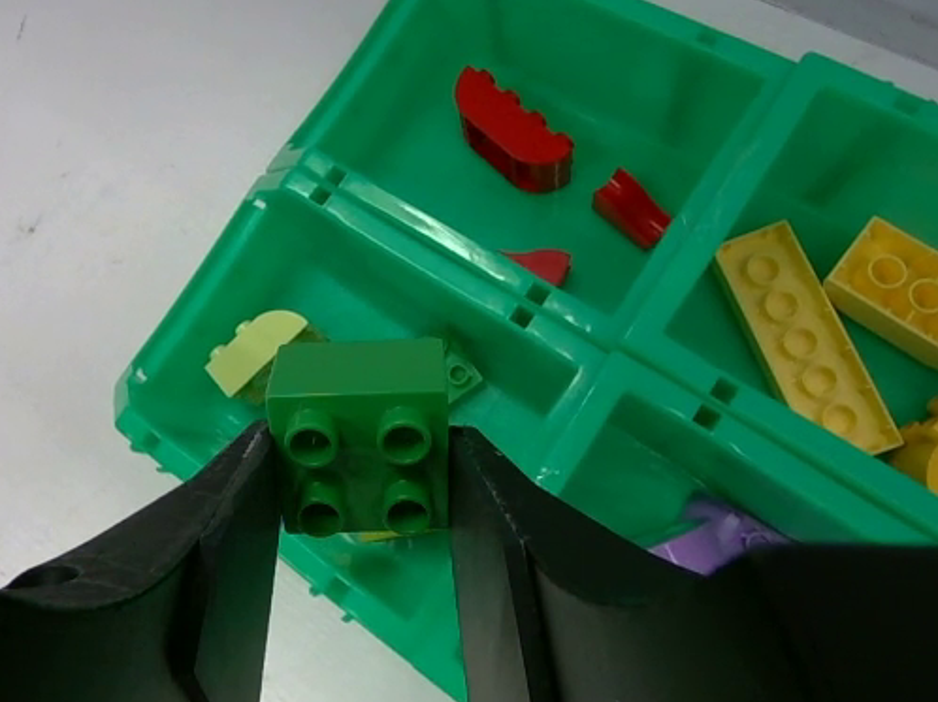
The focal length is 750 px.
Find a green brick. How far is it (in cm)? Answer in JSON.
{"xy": [358, 409], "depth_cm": 13.5}
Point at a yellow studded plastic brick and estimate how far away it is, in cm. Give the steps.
Location: (814, 367)
Edges: (765, 369), (843, 327)
Span in pixels = √((843 − 765)² + (369 − 327)²) = 89 px
Real span ≈ 3.4 cm
Depth = focal length × real span ÷ span in pixels = 750 × 3.4 ÷ 89 = 28.7 cm
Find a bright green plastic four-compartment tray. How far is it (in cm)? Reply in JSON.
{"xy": [626, 394], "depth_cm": 23.7}
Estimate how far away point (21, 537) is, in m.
0.368
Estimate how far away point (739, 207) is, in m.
0.239
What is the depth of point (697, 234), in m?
0.239
